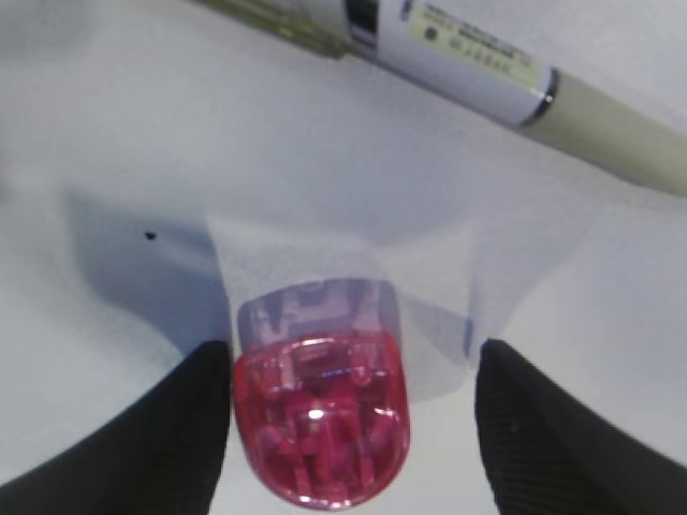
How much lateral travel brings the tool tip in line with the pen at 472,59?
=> right: 19 millimetres
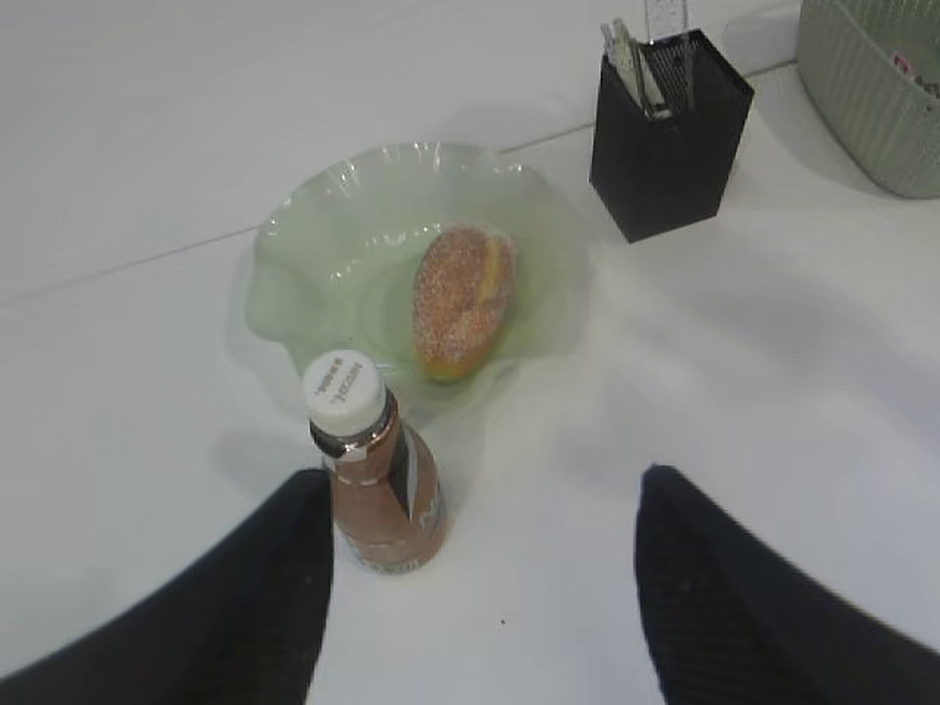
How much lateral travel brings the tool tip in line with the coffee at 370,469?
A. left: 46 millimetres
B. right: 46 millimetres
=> A
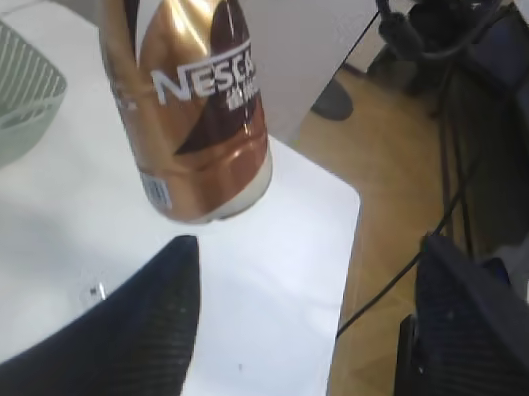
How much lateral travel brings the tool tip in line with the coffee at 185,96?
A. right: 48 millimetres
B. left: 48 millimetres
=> B
